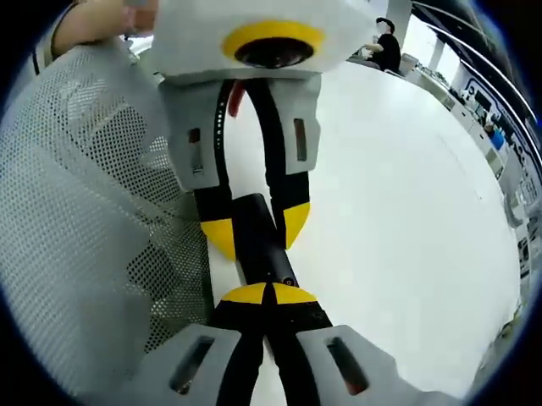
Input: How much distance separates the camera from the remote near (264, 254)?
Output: 13.0 cm
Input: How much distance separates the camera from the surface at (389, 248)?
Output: 15.3 cm
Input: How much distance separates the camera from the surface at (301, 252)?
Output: 15.2 cm
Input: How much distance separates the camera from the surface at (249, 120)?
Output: 24.2 cm
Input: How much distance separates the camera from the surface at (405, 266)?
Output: 14.3 cm
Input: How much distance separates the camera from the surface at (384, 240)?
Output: 15.8 cm
